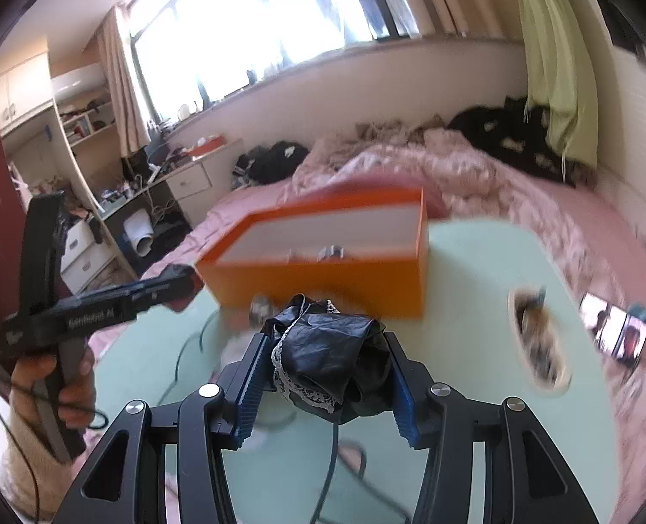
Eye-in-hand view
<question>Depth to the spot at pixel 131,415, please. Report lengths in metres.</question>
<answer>0.051 meters</answer>
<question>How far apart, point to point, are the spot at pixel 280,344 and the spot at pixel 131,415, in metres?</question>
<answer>0.061 meters</answer>
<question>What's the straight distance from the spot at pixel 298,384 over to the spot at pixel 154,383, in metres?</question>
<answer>0.254 meters</answer>
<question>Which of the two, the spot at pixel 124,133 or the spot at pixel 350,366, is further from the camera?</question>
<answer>the spot at pixel 124,133</answer>
